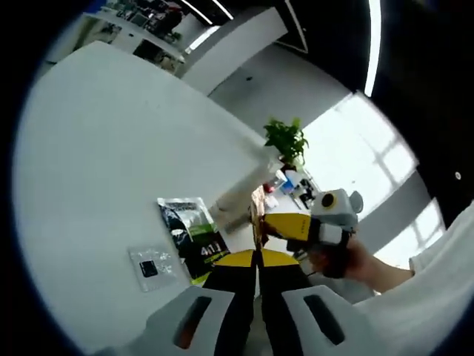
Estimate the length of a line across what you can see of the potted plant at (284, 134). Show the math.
Actual size ≈ 35.0 cm
Opposite edges: (269, 119), (303, 153)
Apparent size = √((303 - 269)² + (153 - 119)²) = 48 px
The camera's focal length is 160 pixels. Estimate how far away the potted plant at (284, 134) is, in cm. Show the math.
Depth = focal length × actual size / apparent size = 160 × 35.0 / 48 = 116.7 cm
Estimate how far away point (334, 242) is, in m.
0.151
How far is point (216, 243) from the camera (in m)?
0.290
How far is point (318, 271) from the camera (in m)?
0.201
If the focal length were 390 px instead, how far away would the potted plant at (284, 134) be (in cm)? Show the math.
Depth = focal length × actual size / apparent size = 390 × 35.0 / 48 = 284.4 cm
